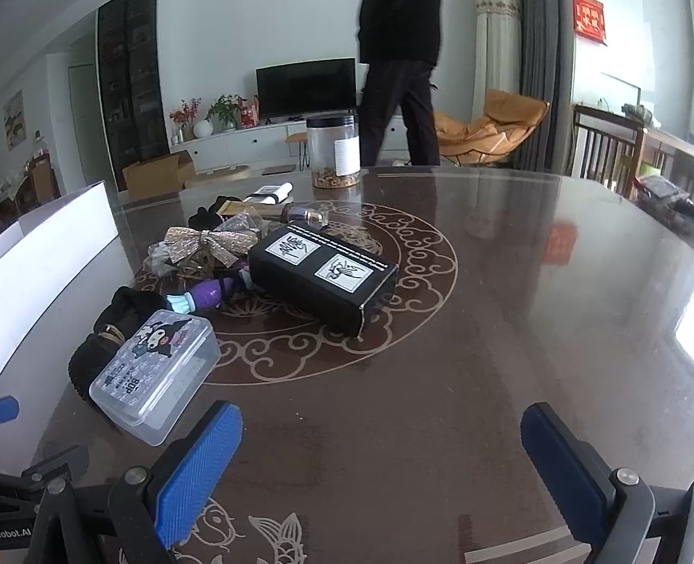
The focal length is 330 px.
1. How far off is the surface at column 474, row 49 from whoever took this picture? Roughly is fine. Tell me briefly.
8 ft, roughly.
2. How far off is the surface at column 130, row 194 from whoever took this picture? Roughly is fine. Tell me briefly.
9 ft, roughly.
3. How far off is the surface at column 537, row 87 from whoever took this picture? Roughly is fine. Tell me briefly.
7 ft, roughly.
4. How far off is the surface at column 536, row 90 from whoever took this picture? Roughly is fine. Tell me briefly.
7 ft, roughly.
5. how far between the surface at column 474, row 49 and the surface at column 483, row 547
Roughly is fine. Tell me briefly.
Somewhere around 11 ft.
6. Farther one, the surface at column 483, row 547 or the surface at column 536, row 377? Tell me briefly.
The farther one is the surface at column 536, row 377.
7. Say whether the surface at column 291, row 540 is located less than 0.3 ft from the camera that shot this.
nope
